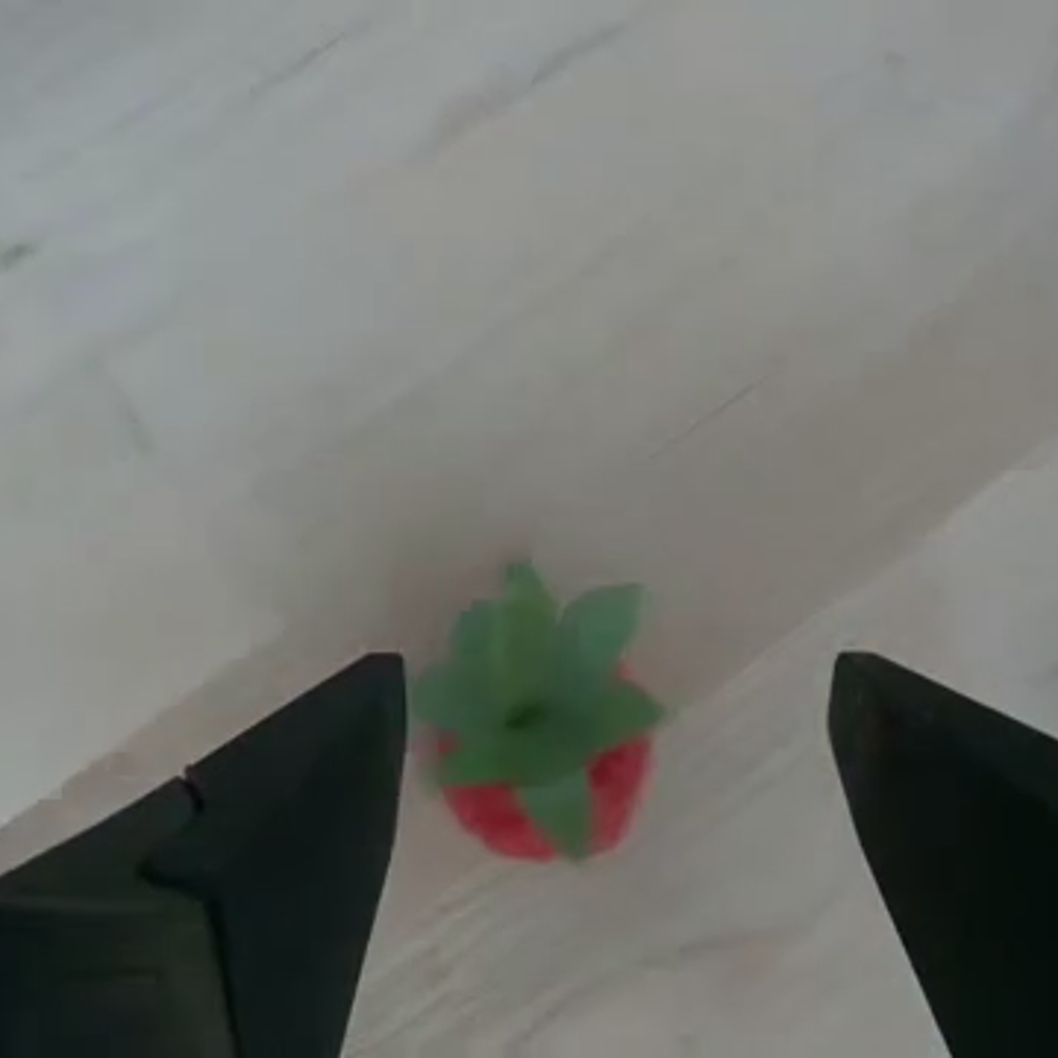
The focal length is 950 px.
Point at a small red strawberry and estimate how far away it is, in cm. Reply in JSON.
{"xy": [539, 745], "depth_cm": 13.6}
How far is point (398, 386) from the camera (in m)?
0.145
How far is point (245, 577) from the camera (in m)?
0.142
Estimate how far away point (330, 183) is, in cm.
14.3
